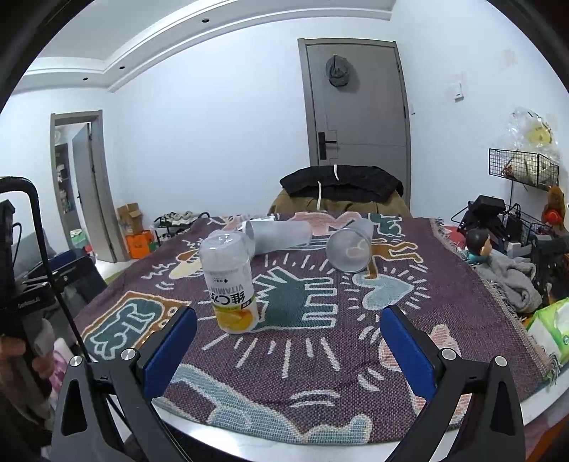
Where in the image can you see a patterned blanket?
column 444, row 284
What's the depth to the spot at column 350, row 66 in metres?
1.353 m.
